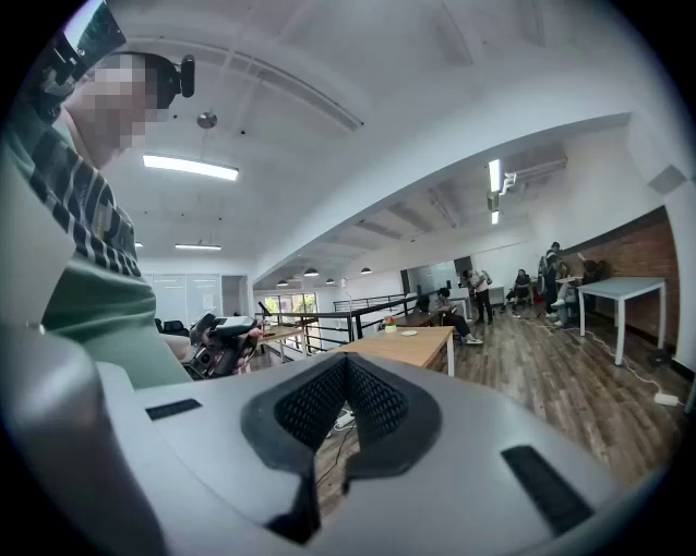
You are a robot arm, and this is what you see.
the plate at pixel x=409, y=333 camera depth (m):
1.53
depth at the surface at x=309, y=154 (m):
2.39
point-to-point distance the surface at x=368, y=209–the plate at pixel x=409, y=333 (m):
1.39
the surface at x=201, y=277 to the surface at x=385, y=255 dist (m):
7.64
